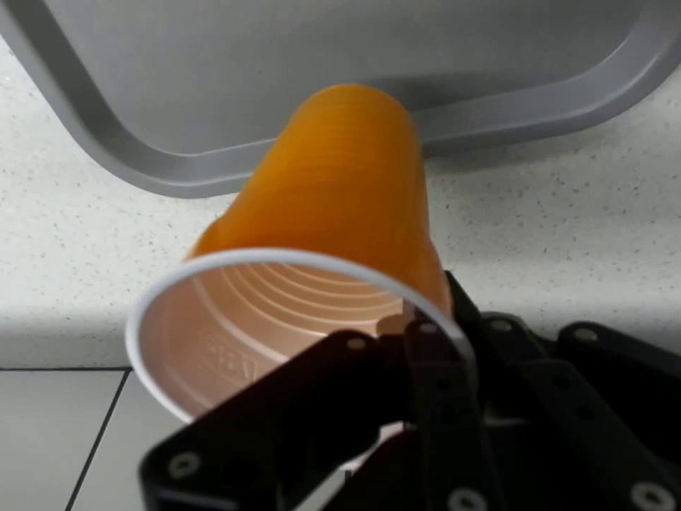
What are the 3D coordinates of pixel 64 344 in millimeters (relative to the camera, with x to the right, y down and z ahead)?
(-238, 77, 447)

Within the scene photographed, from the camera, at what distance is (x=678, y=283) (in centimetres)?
34.0

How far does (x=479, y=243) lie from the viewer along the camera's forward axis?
32.9 centimetres

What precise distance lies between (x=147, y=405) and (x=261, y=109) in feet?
0.94

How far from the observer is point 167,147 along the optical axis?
0.966ft

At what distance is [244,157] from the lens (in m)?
0.29

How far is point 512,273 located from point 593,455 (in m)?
0.28

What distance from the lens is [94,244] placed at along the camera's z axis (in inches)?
14.07

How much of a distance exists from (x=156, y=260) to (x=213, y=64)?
0.16m

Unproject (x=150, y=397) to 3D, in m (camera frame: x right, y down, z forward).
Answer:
(-0.162, 0.121, 0.441)

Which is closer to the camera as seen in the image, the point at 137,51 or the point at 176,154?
the point at 137,51

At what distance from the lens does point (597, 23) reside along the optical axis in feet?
0.76

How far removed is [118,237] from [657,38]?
0.33m

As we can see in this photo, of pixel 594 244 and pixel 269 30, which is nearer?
pixel 269 30

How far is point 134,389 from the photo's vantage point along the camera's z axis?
44.9cm

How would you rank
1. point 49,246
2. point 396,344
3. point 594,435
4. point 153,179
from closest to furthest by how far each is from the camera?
point 594,435
point 396,344
point 153,179
point 49,246

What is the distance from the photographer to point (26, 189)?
0.33m

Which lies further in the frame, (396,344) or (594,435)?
(396,344)

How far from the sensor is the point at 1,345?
45.5 centimetres

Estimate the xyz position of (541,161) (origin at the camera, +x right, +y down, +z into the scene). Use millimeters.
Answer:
(111, -52, 286)

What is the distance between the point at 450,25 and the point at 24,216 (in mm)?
294

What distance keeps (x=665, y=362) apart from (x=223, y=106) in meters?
0.23

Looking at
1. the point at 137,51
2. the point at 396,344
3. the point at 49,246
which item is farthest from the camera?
the point at 49,246
